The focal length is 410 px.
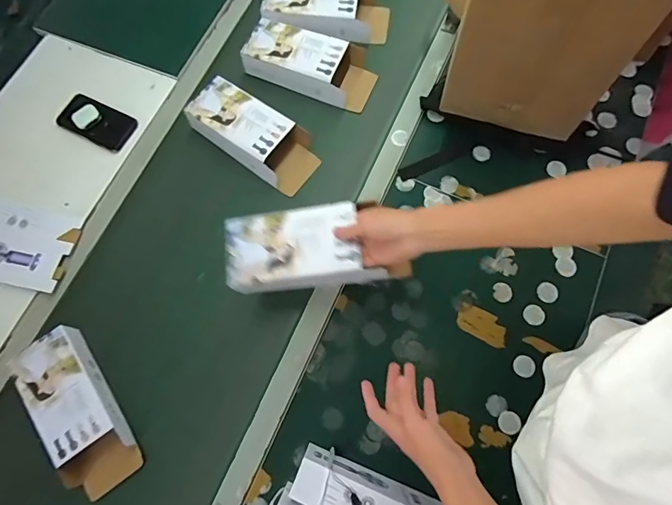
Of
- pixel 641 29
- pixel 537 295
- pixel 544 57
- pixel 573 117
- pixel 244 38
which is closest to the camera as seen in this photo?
pixel 641 29

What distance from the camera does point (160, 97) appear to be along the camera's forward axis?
0.819 m

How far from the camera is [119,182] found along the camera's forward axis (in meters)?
0.761

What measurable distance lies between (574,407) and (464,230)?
19.8 centimetres

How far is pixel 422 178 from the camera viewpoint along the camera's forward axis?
75.7 centimetres

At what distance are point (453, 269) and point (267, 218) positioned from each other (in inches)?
13.08

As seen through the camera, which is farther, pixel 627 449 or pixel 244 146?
pixel 244 146

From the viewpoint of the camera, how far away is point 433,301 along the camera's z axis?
2.302 feet

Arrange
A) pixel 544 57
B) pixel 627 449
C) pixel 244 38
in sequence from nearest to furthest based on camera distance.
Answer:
1. pixel 627 449
2. pixel 544 57
3. pixel 244 38

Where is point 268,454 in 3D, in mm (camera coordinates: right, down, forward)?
(-105, 312, 640)

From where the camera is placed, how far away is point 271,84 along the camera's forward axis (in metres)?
0.818

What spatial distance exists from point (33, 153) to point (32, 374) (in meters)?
0.424

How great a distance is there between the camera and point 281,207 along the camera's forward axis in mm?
758

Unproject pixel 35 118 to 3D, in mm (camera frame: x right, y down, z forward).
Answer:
(-587, -261, 808)

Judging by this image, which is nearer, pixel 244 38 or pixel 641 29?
pixel 641 29

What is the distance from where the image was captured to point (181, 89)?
2.658 feet

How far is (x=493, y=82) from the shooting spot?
1.982 feet

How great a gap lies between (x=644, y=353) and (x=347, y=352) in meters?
0.431

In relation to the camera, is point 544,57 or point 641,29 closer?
point 641,29

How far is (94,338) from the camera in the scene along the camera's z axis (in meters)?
0.683

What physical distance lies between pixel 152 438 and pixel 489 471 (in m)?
0.533

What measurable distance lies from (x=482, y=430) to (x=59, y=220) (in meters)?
0.811

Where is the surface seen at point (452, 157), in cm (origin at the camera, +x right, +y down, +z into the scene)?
(21.6, -17.7, 76.7)
